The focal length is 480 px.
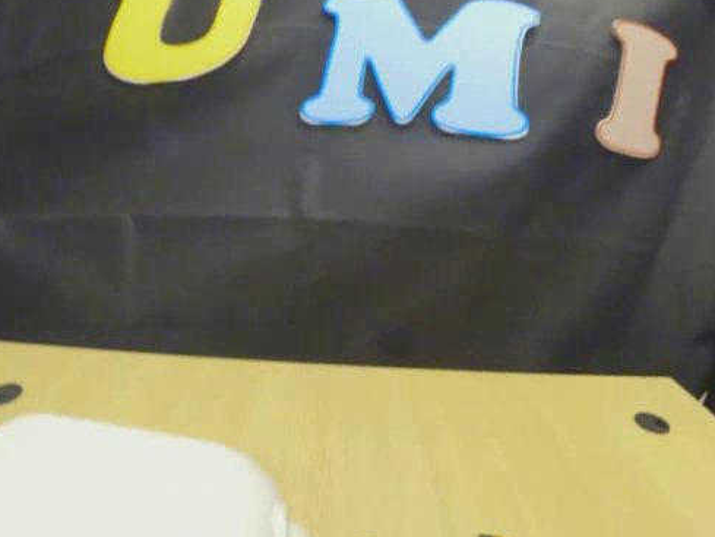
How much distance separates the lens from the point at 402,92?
763 mm

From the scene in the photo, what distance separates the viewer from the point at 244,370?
604 millimetres

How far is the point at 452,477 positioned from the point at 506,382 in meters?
0.247

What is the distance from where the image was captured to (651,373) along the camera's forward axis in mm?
811

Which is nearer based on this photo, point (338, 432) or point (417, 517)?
point (417, 517)

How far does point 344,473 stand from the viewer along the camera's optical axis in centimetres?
41.0

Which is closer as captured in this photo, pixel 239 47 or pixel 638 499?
pixel 638 499

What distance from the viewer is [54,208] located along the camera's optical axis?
818 mm

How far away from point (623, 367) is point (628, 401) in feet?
0.928

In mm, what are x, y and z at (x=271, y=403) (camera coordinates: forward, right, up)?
(532, -108, -179)

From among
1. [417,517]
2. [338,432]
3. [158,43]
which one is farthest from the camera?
[158,43]

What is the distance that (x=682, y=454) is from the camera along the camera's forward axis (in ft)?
1.417

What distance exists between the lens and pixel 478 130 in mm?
764

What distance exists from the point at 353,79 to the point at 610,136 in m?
0.478

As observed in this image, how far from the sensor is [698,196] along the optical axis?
0.730 metres

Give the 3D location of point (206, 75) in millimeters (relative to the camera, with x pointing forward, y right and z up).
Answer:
(771, -292, 417)

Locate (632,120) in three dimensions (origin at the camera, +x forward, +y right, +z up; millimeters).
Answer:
(729, 495, 346)

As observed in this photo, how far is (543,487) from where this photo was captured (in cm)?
38.9

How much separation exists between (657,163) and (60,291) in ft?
4.032

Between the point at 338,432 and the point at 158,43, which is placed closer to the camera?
the point at 338,432

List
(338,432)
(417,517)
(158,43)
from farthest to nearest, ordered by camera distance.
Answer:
(158,43)
(338,432)
(417,517)

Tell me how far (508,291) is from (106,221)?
2.580 feet

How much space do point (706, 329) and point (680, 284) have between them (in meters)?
0.144
